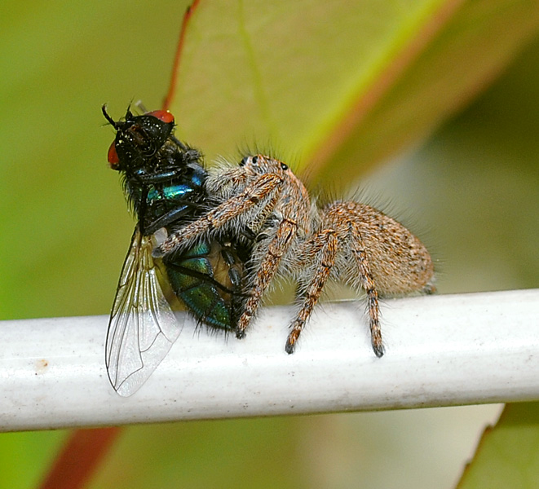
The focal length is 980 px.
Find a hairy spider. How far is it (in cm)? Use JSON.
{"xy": [307, 240], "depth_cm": 4.0}
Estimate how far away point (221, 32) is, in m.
0.04
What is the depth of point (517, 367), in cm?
3.3
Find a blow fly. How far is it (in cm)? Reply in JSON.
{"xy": [170, 276], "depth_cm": 3.7}
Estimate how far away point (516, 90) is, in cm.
5.1
